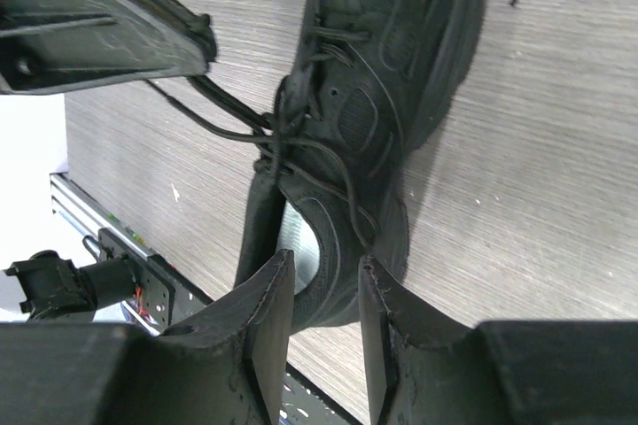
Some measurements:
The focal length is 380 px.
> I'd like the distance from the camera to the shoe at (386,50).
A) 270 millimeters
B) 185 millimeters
B
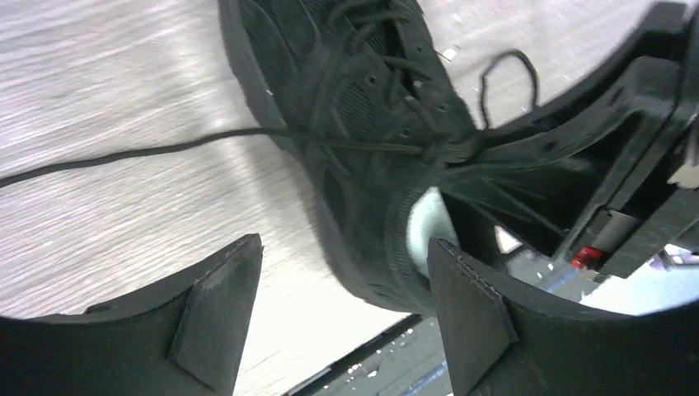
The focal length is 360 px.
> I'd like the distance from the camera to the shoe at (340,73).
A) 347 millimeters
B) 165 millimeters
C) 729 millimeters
B
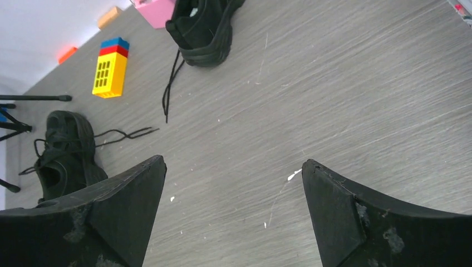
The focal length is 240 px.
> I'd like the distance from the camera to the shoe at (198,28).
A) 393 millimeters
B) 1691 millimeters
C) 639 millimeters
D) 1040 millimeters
A
